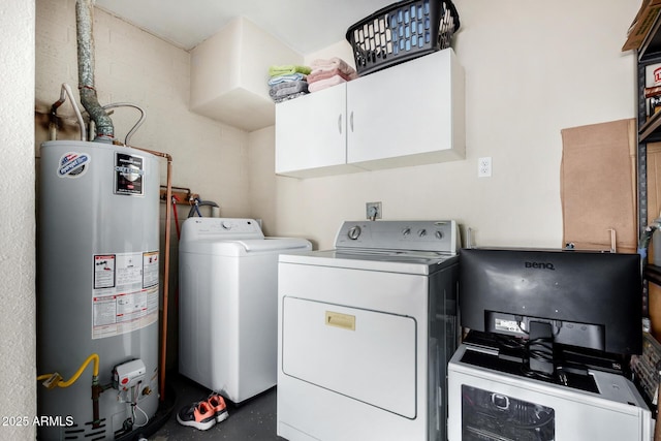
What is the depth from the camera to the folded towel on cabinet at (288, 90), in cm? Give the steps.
Edges: (269, 94), (307, 85)
Real span parallel to the image plane ≈ 29.0 cm
Apparent span = sqrt((307 - 269)^2 + (94 - 85)^2) = 39 px
Focal length ≈ 300 px
Depth = focal length * real span / apparent span = 300 * 29.0 / 39 = 223.1 cm
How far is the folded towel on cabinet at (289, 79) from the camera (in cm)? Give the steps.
Edges: (268, 81), (305, 76)
Real span parallel to the image plane ≈ 28.0 cm
Apparent span = sqrt((305 - 268)^2 + (81 - 76)^2) = 37 px
Depth = focal length * real span / apparent span = 300 * 28.0 / 37 = 227.0 cm
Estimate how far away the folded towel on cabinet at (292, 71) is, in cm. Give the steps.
Edges: (268, 71), (311, 69)
Real span parallel to the image plane ≈ 32.0 cm
Apparent span = sqrt((311 - 268)^2 + (71 - 69)^2) = 43 px
Depth = focal length * real span / apparent span = 300 * 32.0 / 43 = 223.3 cm
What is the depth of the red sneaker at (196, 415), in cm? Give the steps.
Edges: (176, 415), (216, 415)
Real span parallel to the image plane ≈ 23.5 cm
Apparent span = 216 - 176 = 40 px
Depth = focal length * real span / apparent span = 300 * 23.5 / 40 = 176.2 cm
